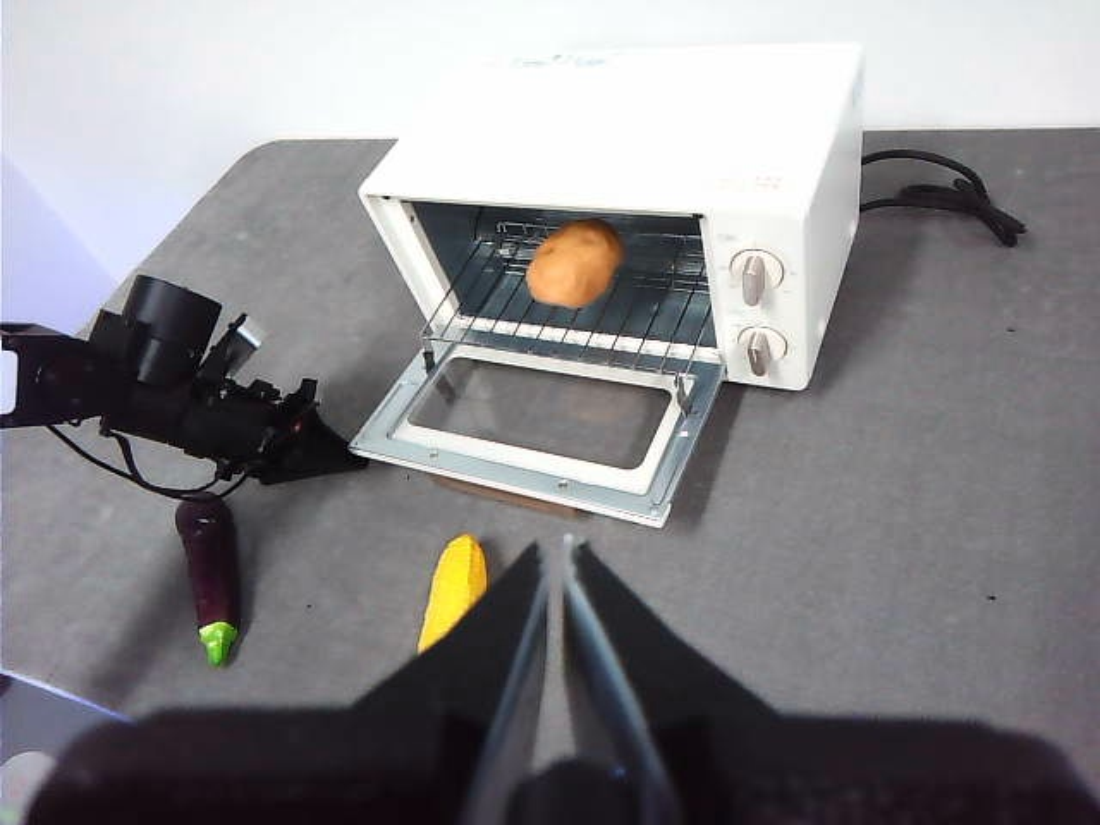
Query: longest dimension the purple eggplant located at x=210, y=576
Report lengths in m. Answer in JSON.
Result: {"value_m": 0.145}
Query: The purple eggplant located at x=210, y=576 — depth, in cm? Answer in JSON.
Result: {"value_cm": 64.2}
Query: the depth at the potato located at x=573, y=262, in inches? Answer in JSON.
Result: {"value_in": 24.1}
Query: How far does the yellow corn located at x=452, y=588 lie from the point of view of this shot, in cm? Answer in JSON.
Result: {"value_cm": 57.3}
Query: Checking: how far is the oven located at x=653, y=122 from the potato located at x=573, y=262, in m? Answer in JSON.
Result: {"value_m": 0.121}
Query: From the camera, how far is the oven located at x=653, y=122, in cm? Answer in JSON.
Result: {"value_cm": 59.3}
